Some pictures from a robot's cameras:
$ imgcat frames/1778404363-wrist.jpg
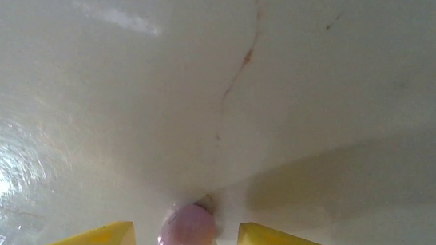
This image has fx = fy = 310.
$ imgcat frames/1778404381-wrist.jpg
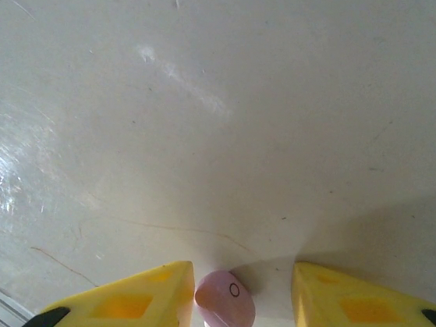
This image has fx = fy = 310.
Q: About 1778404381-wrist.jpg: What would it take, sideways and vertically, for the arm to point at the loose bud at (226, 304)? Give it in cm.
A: Left 0.5 cm and down 0.5 cm
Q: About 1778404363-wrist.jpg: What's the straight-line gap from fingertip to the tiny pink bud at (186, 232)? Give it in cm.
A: 0.5 cm
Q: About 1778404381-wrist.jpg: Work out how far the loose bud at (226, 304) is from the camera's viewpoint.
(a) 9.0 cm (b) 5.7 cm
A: a
